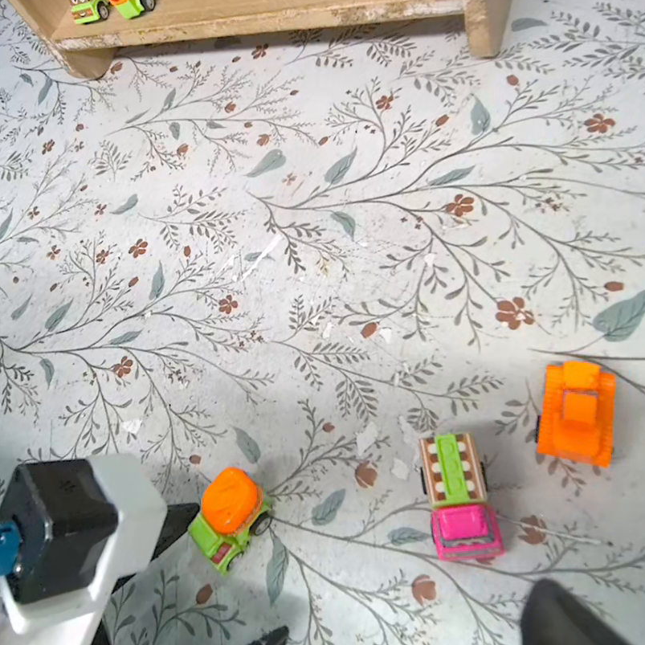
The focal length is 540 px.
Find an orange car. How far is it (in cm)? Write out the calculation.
Location: (579, 386)
Opposite edges: (573, 459), (585, 362)
Span in the image = √((585 − 573)² + (459 − 362)²) = 98 px
True span ≈ 4.2 cm
Distance from the camera = focal length × true span ÷ span in the image = 540 × 4.2 ÷ 98 = 23.1 cm
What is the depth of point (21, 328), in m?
0.452
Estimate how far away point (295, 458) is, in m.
0.311
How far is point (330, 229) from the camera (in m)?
0.370
